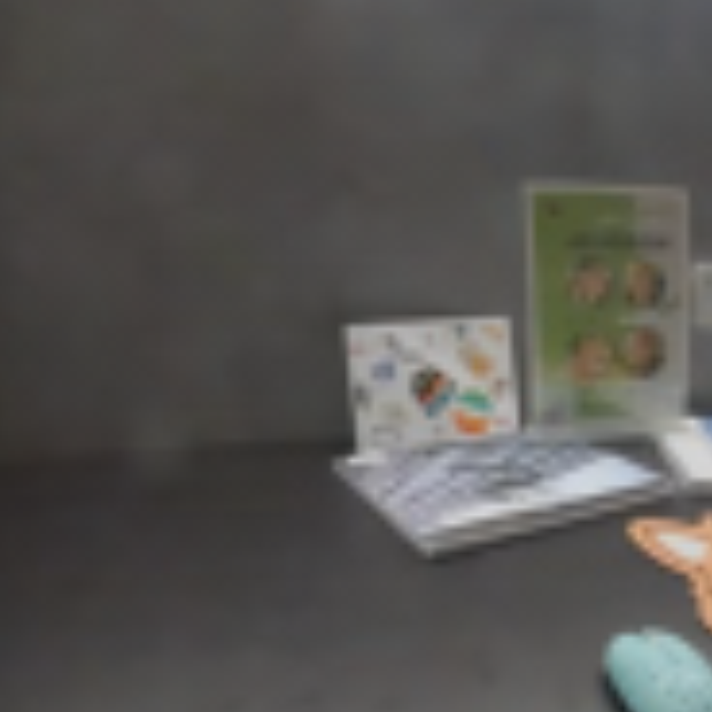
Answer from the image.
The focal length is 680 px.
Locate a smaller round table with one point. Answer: Not in this picture
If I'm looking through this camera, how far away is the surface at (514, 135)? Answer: ~31.8 inches
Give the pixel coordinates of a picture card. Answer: (599, 290)
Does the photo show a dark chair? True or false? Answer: False
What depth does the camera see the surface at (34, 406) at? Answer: ~32.7 inches
